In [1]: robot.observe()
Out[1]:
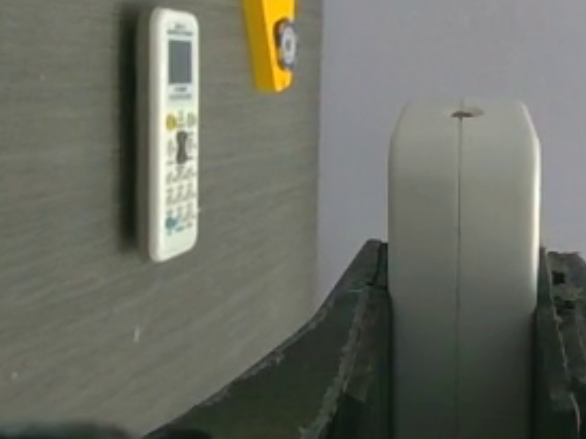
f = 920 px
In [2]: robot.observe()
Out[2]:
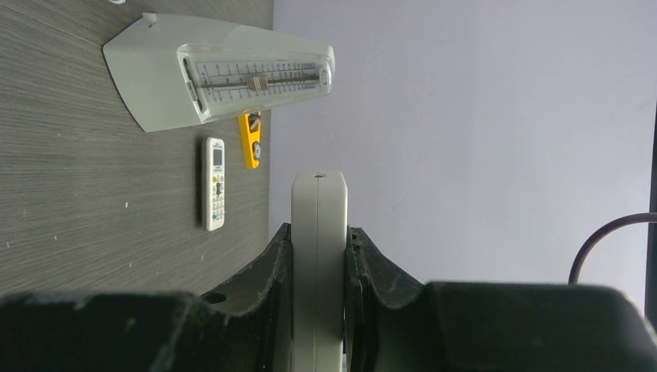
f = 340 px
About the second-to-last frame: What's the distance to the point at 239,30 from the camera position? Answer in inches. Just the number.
25.5
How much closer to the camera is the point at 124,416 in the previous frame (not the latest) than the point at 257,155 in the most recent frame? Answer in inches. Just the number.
6.1
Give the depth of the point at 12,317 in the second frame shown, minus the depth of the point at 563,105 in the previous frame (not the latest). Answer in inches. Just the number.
-31.2
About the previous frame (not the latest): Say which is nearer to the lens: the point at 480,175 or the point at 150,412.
point at 480,175
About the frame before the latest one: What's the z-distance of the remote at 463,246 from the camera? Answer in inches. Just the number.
4.4
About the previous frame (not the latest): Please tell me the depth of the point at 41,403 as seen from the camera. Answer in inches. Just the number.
17.8
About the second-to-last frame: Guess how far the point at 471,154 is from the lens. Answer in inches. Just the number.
4.4
